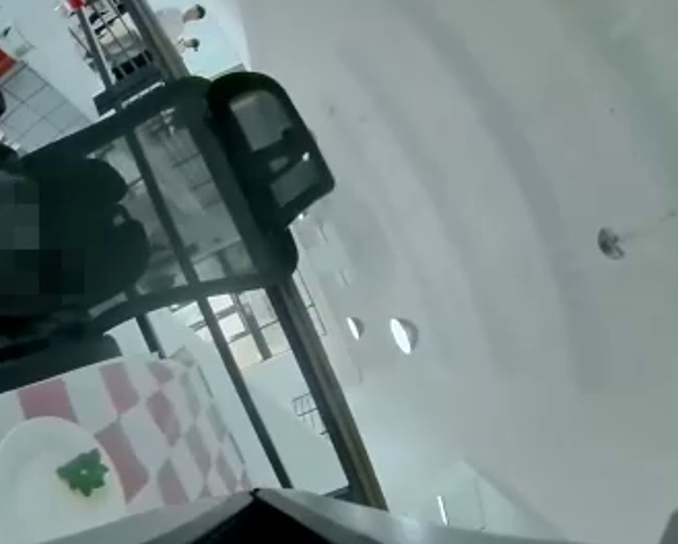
1. Which lies at a shorter distance from the camera: the surface at column 143, row 122 or the plate @ column 40, row 487?
plate @ column 40, row 487
2. what is distance of the surface at column 145, row 371 to the camera
Use cm.
42.0
3. From the camera's point of view, how much farther is the surface at column 357, row 450 than the surface at column 205, row 205? Use cm.
13.2
4. What's the camera's distance to the surface at column 184, row 452? Use cm.
40.5
5. Which is closer: the surface at column 161, row 378, the surface at column 291, row 262?
surface at column 161, row 378
6. Between the plate @ column 40, row 487 and the surface at column 205, row 205, what's the distance? Use cm.
61.1
